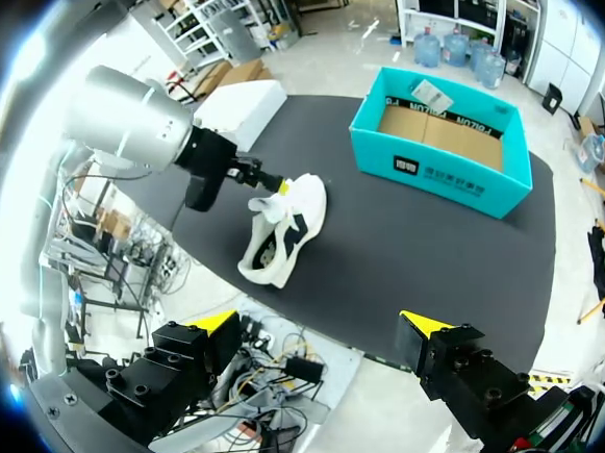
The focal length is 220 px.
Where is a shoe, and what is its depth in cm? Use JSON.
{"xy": [290, 218], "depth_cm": 46.2}
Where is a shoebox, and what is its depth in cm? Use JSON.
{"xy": [238, 110], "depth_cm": 64.3}
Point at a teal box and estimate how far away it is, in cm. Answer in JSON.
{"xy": [437, 171], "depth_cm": 39.8}
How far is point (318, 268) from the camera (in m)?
0.505
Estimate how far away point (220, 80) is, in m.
2.064
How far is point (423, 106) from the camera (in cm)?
52.7
